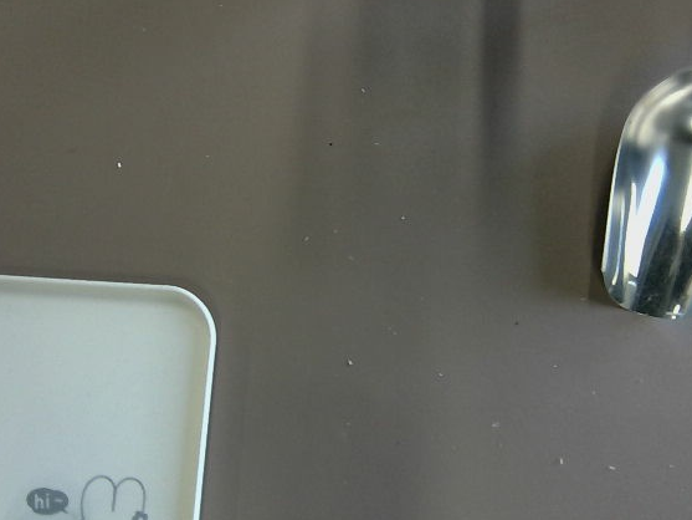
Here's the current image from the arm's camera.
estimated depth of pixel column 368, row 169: 38 cm
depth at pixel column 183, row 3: 41 cm
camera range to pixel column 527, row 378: 35 cm
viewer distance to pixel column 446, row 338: 36 cm
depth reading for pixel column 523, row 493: 34 cm
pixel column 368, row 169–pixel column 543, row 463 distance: 21 cm
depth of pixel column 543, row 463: 34 cm
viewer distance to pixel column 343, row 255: 37 cm
